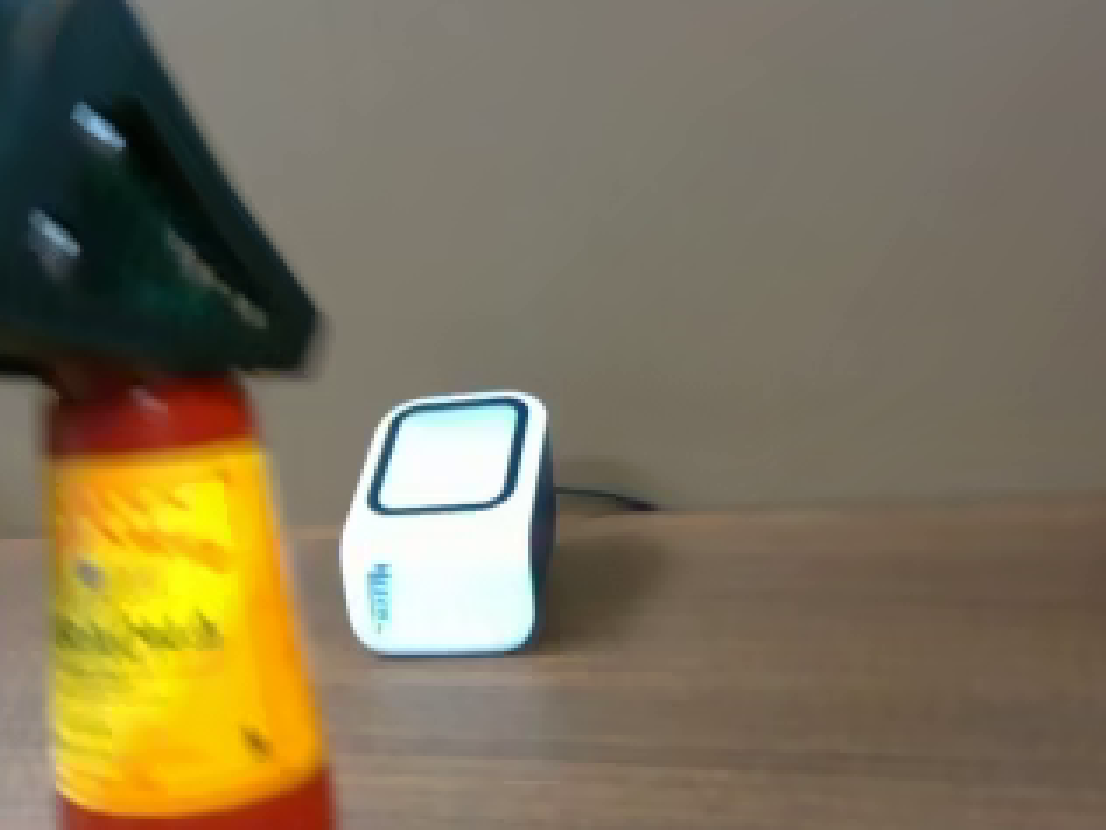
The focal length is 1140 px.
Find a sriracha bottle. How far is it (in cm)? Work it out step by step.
Position in the image: (190, 740)
Endpoints: (52, 695), (307, 673)
Size in the image = sqrt((307 - 52)**2 + (695 - 673)**2) = 256 px
Actual size ~ 4.7 cm
Distance = focal length * actual size / size in the image = 1140 * 4.7 / 256 = 20.9 cm
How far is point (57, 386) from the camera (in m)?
0.207
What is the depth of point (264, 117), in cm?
60.3
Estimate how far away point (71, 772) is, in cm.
21.0
